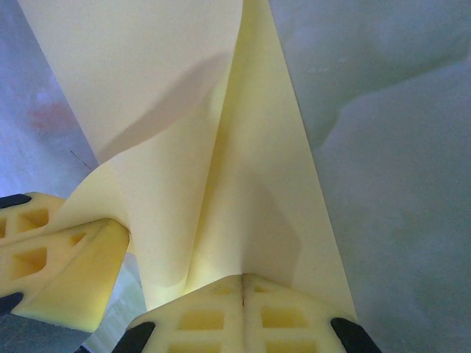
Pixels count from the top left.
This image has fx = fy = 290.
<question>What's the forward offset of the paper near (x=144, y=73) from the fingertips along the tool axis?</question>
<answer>2.0 cm</answer>
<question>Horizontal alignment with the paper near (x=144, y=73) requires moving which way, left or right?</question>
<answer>left</answer>
